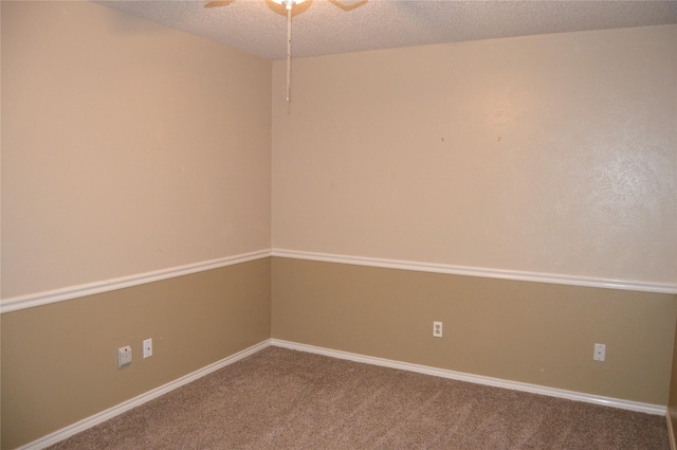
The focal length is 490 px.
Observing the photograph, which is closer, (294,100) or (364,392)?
(364,392)

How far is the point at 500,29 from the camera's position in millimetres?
2973

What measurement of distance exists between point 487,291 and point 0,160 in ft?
9.50

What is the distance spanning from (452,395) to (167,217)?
2.18m

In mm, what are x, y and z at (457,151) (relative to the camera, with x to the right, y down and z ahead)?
(821, -503, 3359)

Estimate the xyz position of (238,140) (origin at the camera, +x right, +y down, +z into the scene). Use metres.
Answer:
(-0.75, -0.64, 3.67)

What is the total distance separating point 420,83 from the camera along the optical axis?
3.44 m

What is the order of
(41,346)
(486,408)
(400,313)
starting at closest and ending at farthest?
1. (41,346)
2. (486,408)
3. (400,313)

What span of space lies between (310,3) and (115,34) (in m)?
1.11

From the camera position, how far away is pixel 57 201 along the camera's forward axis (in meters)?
2.48

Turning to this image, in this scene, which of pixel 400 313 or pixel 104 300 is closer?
pixel 104 300

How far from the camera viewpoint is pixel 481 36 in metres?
3.15

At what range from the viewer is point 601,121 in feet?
9.76

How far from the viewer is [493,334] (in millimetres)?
3346

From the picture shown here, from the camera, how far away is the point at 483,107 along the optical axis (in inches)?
129

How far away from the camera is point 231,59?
354cm

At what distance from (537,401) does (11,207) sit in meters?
3.17

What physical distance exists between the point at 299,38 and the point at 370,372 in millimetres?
2403

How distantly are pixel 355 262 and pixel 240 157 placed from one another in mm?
1190

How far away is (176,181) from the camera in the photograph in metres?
3.17

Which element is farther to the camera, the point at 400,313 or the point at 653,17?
the point at 400,313

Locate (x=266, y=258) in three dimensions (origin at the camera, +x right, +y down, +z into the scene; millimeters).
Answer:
(-598, 280, 4023)

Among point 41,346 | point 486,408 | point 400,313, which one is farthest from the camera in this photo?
point 400,313
